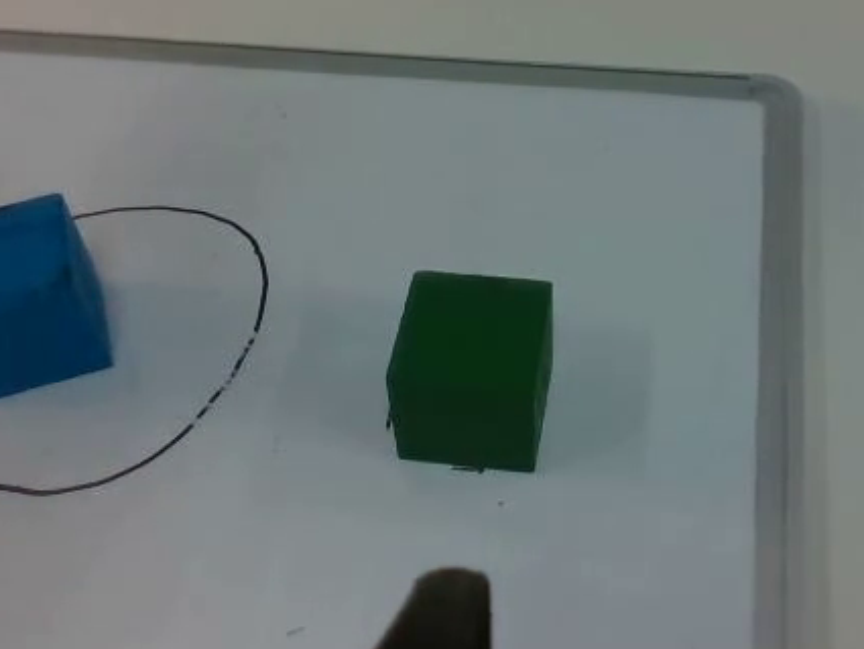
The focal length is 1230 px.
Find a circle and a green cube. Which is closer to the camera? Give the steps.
Circle: at (261, 308), depth ~ 48.5 cm
Green cube: at (470, 369), depth ~ 39.5 cm
Compare the depths: 39.5 < 48.5
Closer: green cube
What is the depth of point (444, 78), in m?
0.58
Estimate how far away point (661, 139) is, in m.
0.55
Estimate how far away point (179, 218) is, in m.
0.52
